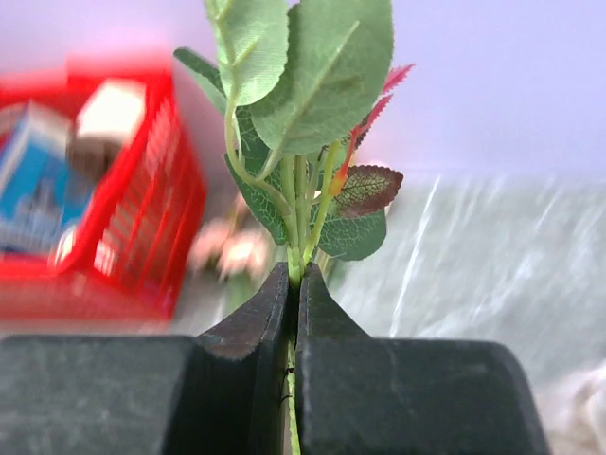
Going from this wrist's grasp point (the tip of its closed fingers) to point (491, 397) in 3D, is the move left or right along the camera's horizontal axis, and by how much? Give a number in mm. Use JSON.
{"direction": "right", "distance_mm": 20}

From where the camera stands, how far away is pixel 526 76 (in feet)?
1.417

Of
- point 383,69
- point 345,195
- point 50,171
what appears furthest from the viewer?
point 50,171

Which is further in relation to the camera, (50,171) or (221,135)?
(221,135)

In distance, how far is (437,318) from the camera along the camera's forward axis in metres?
0.492

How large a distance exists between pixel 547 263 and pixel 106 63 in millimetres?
667

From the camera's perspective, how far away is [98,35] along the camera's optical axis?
0.467 m

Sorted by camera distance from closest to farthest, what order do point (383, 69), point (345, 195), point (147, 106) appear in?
point (383, 69)
point (345, 195)
point (147, 106)

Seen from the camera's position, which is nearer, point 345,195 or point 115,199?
point 345,195

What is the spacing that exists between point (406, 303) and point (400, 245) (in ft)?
0.311

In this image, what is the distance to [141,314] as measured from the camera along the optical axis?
1.567ft

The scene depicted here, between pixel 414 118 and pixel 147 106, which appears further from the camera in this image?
pixel 414 118

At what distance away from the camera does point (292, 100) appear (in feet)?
0.317

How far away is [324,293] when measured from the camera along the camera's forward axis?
0.355 feet

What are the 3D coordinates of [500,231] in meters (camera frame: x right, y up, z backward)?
(0.286, -0.010, -0.557)

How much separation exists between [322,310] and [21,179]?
1.696ft

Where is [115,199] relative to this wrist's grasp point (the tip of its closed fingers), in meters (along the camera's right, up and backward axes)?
(-0.195, 0.045, -0.232)

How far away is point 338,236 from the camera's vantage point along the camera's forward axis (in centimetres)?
13.8

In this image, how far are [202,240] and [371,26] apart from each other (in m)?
0.534

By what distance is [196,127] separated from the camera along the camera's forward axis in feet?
1.872

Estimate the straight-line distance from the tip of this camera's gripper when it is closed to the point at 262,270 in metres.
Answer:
0.402

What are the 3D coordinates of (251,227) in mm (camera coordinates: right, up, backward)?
(-95, -4, -600)

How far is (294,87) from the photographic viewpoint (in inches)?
3.73

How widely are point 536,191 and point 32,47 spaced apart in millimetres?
763

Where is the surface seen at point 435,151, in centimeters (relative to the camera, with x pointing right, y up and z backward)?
(18.3, 10.9, -54.6)

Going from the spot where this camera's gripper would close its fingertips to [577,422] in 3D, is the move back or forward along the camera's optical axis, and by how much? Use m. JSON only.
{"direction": "forward", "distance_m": 0.072}

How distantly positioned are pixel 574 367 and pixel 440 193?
0.984 feet
